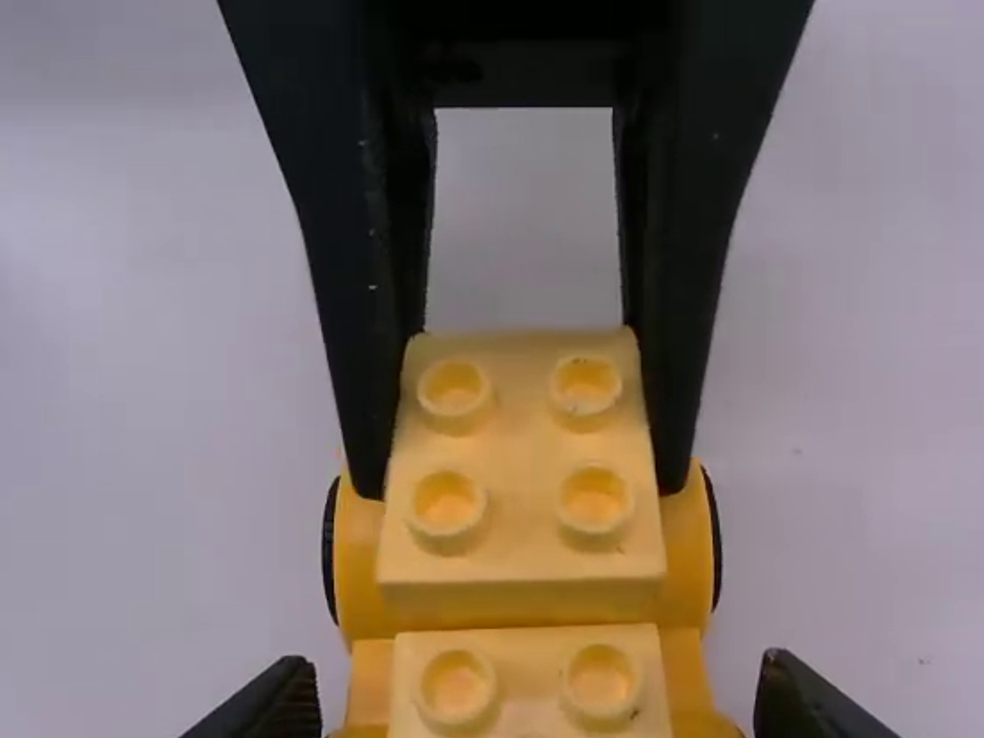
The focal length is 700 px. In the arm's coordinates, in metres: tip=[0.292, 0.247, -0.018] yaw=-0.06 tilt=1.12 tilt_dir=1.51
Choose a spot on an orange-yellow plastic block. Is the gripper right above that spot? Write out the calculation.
Orange-yellow plastic block: pixel (533, 737)
Spot straight below the gripper: (534, 693)
Error right in the image ≈ 0.000 m
Error up in the image ≈ -0.011 m
Image right, in the arm's axes = (cos(yaw), sin(yaw)) = (cos(-0.06), sin(-0.06)) = (0.998, -0.060)
Image up, in the arm's axes = (-sin(yaw), cos(yaw)) = (0.060, 0.998)
Move = error right · image right + error up · image up = 0.000 · (0.998, -0.060) + (-0.011) · (0.060, 0.998) = (-0.001, -0.011) m
Target = tip + move = (0.292, 0.247) + (-0.001, -0.011) = (0.291, 0.236) m
Length of the move = √((-0.001)² + (-0.011)²) = 0.011 m
Lined up (within 0.02 m)? 0.011 < 0.02, so yes
